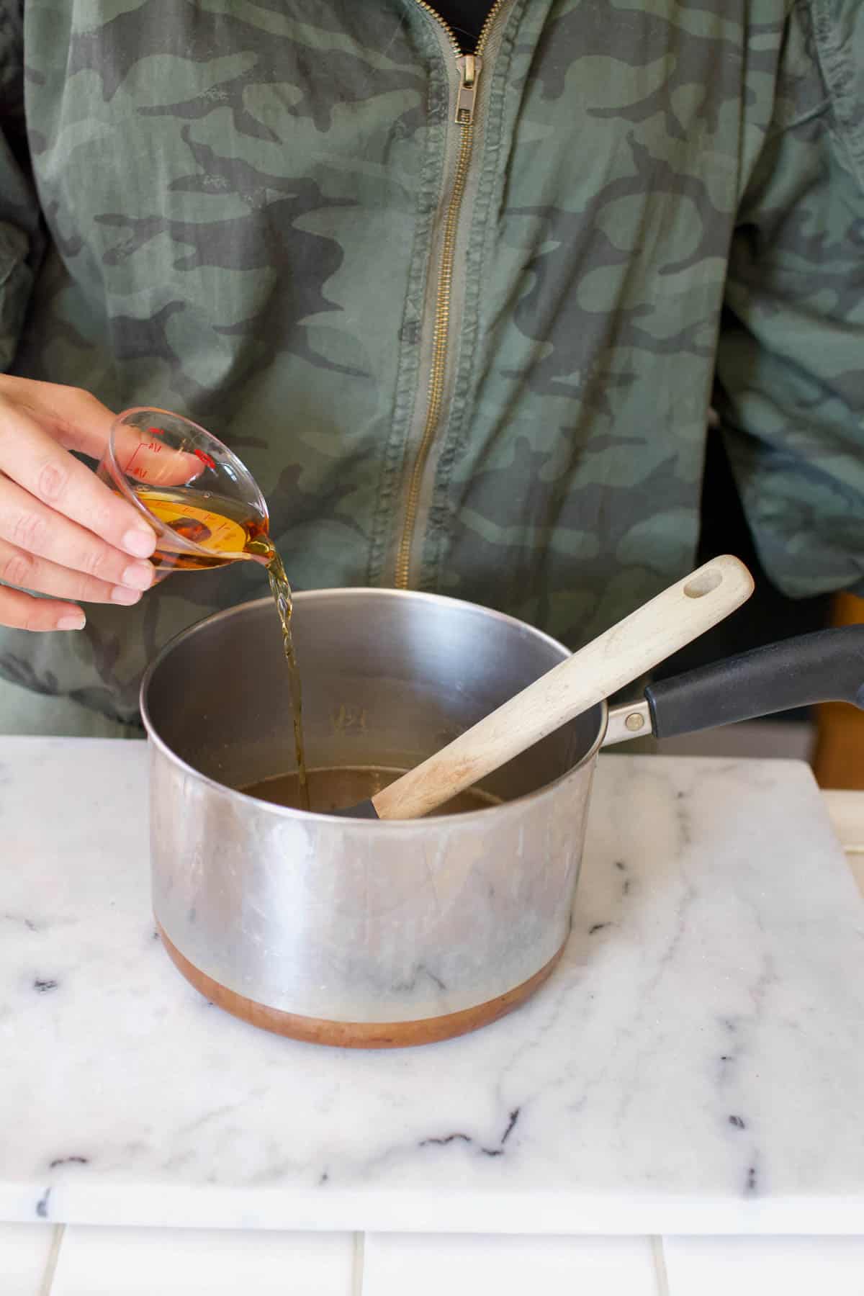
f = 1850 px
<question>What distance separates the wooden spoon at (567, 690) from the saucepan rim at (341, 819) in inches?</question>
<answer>4.1</answer>
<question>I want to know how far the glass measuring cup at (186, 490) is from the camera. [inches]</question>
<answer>27.5</answer>
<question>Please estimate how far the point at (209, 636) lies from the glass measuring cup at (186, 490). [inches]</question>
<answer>2.2</answer>
